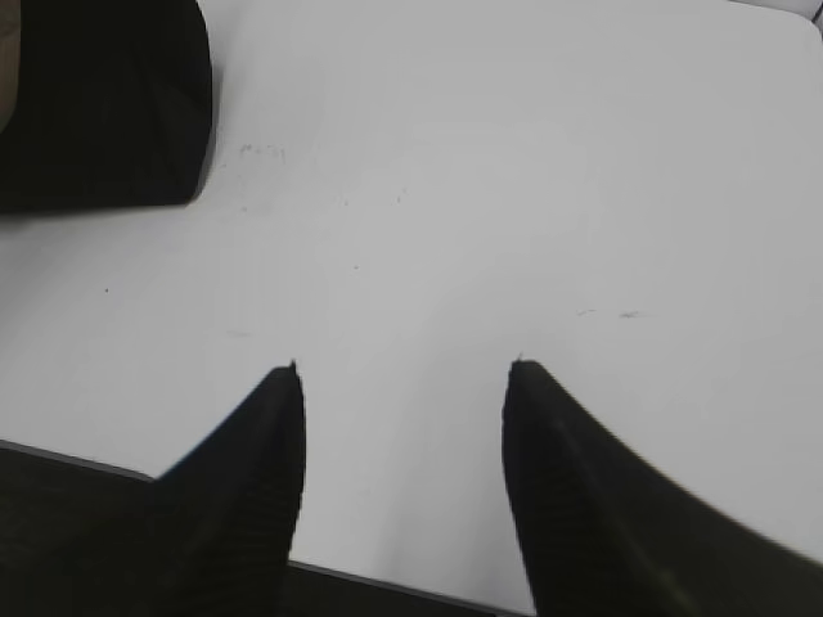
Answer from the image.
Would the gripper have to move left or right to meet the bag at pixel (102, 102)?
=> Left.
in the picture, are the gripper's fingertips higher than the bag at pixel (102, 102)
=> No.
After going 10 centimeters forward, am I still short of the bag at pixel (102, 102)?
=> Yes.
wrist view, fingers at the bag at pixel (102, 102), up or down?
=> Up.
